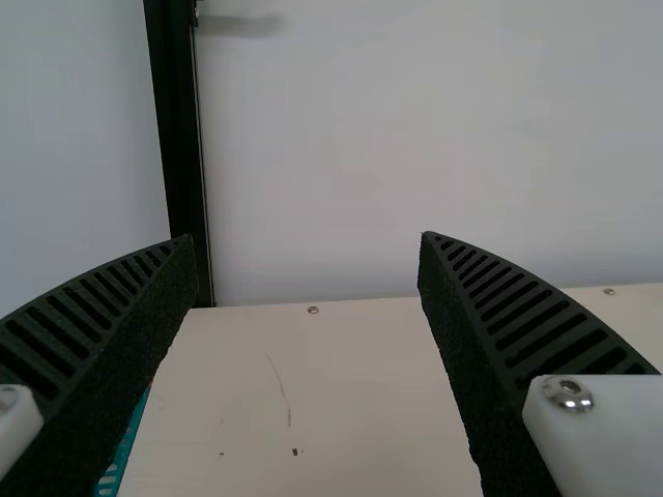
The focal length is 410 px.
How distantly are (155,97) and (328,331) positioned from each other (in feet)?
1.076

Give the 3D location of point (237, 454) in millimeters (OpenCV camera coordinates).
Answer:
(-78, 176, 333)

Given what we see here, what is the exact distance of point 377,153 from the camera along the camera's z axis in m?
0.521

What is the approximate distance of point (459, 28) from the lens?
47.6 cm

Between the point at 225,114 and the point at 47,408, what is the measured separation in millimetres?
452

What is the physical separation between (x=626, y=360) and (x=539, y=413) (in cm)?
2.5

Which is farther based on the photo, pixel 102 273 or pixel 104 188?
pixel 104 188

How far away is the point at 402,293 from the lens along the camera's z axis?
0.609 m

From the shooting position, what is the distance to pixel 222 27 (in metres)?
0.443

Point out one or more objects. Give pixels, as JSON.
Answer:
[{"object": "teal basket", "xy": [122, 449]}]

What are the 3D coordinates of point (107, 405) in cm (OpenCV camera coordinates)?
(-4.7, 3.4, 8.4)

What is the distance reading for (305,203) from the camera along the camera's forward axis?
533 mm

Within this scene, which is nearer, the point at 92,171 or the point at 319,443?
the point at 319,443

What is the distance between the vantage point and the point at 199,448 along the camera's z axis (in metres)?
0.334

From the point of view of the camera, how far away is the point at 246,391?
1.297 ft

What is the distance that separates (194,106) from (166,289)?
38.3 centimetres

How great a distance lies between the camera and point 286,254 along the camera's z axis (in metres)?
0.558
